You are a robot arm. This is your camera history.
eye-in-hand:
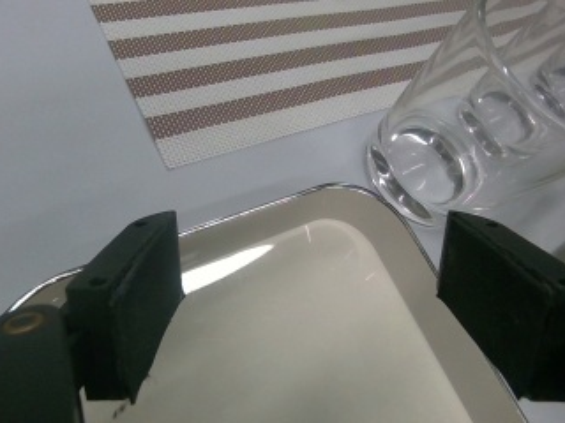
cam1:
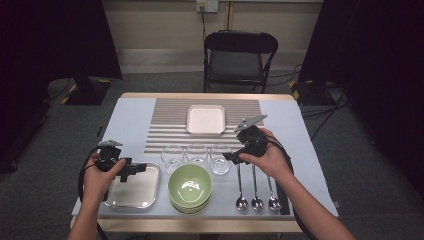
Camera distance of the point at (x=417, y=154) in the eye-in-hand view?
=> 0.179m
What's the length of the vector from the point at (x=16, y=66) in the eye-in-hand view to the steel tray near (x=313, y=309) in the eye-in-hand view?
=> 0.157m
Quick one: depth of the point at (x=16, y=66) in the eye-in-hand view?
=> 0.153m
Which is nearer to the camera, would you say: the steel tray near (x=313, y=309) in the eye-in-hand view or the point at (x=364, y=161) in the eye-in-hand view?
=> the steel tray near (x=313, y=309) in the eye-in-hand view
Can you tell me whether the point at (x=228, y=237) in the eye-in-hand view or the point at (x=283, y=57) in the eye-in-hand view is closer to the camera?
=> the point at (x=228, y=237) in the eye-in-hand view
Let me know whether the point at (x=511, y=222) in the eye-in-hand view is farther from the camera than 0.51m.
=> no
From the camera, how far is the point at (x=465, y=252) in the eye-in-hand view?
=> 0.093m
